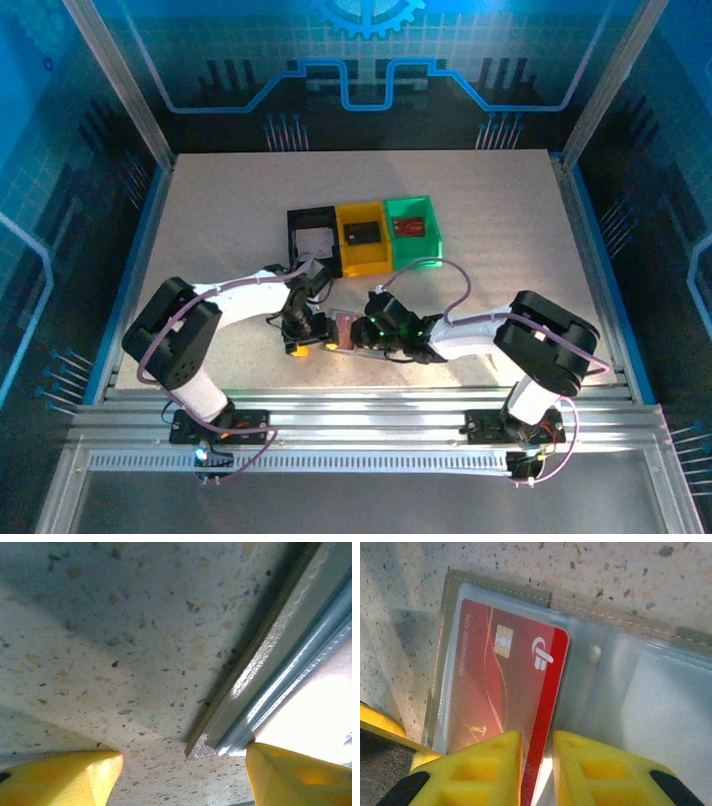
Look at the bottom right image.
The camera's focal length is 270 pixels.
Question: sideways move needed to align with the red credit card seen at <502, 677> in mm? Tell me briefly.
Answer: For the red credit card seen at <502, 677>: 15 mm left.

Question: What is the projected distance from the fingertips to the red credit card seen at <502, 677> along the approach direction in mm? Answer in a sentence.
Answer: It's 29 mm.

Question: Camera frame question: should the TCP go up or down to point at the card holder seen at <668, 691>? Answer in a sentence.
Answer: That's a move up.

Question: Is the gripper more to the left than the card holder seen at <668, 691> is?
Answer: Yes.

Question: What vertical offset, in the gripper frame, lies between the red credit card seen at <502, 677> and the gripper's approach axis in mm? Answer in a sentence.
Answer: Jog 9 mm up.

